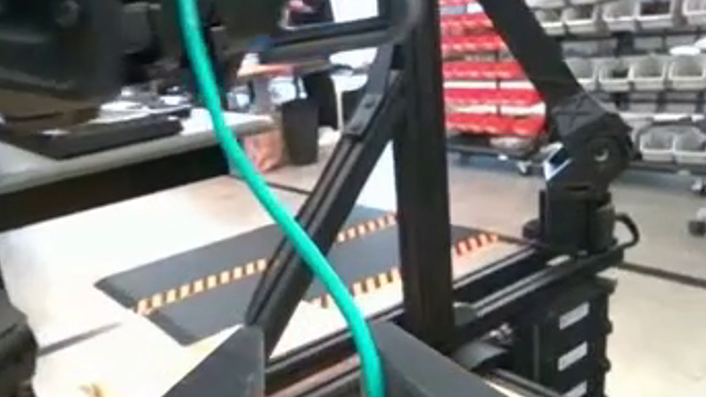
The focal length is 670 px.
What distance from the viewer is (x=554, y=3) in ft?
11.46

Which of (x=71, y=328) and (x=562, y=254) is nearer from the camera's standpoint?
(x=562, y=254)

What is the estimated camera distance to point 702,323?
2.11 meters

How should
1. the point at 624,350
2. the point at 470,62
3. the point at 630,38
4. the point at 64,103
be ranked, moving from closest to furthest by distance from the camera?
the point at 64,103
the point at 624,350
the point at 630,38
the point at 470,62

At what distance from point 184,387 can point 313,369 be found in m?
0.48

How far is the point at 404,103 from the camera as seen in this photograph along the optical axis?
49.5 centimetres

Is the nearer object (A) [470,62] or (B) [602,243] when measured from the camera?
(B) [602,243]

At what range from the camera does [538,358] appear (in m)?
0.63

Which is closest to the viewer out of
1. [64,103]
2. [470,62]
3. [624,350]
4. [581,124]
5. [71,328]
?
[64,103]

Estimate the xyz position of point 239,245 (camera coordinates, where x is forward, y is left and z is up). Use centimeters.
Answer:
(314.2, 54.6, -22.8)

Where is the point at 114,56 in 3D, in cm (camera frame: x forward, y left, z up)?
(13.0, 4.8, 2.9)

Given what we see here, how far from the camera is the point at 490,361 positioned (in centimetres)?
54.7

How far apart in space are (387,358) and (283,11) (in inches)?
3.25

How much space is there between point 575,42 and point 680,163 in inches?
30.27

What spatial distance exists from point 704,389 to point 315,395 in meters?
1.60

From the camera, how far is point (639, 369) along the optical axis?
188.7 centimetres

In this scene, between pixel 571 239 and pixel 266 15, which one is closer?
pixel 266 15

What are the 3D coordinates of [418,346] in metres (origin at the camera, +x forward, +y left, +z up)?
(0.093, -0.009, -0.021)

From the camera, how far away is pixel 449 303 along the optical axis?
558 millimetres

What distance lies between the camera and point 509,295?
626 millimetres

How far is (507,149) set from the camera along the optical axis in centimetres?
379.4

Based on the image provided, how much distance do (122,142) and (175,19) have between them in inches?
25.44

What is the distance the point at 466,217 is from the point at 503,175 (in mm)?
734
